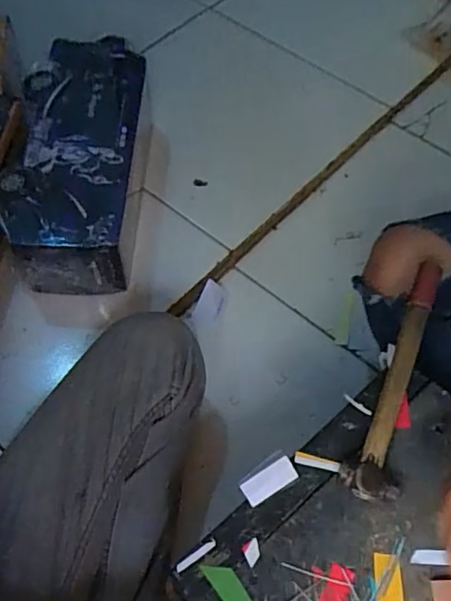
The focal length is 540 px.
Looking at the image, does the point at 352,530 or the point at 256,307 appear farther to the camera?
the point at 256,307

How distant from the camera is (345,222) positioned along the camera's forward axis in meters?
0.84

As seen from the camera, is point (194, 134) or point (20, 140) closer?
point (20, 140)

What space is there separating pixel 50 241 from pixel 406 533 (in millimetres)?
484

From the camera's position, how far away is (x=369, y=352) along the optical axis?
71.8 centimetres

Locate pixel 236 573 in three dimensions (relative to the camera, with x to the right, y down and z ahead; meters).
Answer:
(0.008, 0.206, 0.385)

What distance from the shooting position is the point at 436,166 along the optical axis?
894mm

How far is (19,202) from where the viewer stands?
669 mm

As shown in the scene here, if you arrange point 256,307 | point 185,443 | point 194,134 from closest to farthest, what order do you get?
point 185,443 → point 256,307 → point 194,134

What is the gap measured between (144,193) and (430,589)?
62.1cm

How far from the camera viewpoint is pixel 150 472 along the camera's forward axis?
0.53 meters

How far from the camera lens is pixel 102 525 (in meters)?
0.48

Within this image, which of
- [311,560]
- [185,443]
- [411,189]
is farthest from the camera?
[411,189]

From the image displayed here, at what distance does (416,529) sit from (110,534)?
0.911ft

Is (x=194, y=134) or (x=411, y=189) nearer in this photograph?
(x=411, y=189)

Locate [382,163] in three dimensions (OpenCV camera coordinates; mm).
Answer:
(244, -208, 905)

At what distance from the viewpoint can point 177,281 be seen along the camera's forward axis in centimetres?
74.1

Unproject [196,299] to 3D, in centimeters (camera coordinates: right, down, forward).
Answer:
(-4.0, 0.1, 74.0)

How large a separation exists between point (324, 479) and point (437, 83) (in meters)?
0.81

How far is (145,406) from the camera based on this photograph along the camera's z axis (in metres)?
0.53

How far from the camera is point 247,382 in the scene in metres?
0.70

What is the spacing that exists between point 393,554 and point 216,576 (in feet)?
0.45

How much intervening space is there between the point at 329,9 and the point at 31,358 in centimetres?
100.6
